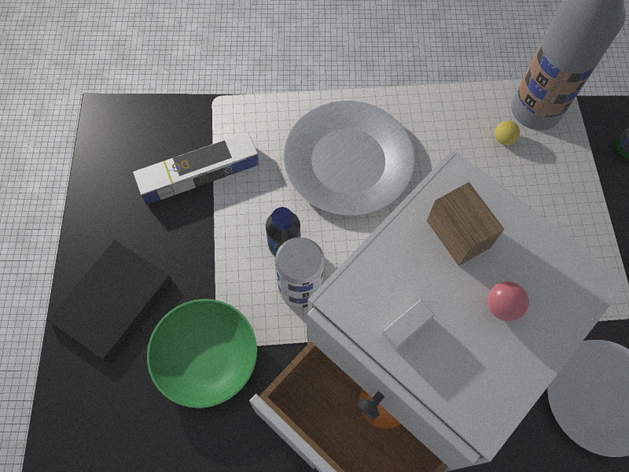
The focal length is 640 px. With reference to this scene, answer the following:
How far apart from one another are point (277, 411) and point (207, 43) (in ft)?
5.22

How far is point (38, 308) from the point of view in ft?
5.76

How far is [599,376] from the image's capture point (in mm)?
919

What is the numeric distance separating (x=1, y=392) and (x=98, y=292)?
0.94m

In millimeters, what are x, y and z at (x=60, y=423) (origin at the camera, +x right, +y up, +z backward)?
(-352, -260, -889)

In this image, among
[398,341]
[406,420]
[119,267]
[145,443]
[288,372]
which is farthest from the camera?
[119,267]

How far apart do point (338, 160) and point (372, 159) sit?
0.06m

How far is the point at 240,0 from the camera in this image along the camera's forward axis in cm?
218.2

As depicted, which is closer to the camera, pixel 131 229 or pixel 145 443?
pixel 145 443

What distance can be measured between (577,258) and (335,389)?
0.37m

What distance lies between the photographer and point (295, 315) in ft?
3.12

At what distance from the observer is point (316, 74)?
2.07 metres

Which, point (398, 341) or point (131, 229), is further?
point (131, 229)

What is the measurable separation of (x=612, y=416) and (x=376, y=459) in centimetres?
34.0

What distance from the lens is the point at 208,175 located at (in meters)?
1.01

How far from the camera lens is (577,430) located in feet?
2.90

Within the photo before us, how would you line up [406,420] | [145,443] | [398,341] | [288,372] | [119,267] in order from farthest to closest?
[119,267] → [145,443] → [288,372] → [406,420] → [398,341]

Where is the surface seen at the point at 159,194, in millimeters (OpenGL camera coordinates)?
(-243, 65, -1003)

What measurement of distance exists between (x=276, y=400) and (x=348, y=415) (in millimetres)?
103

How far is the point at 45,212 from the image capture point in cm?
186.9

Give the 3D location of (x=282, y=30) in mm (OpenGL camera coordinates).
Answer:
(-106, 685, -2135)

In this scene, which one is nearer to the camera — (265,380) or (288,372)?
(288,372)

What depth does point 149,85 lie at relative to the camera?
6.706 ft
